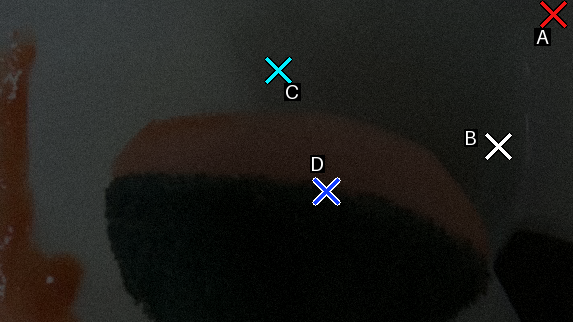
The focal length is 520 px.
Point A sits 131mm from the camera.
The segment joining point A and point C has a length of 70mm.
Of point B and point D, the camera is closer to point D.
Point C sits 124mm from the camera.
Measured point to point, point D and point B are 90mm apart.
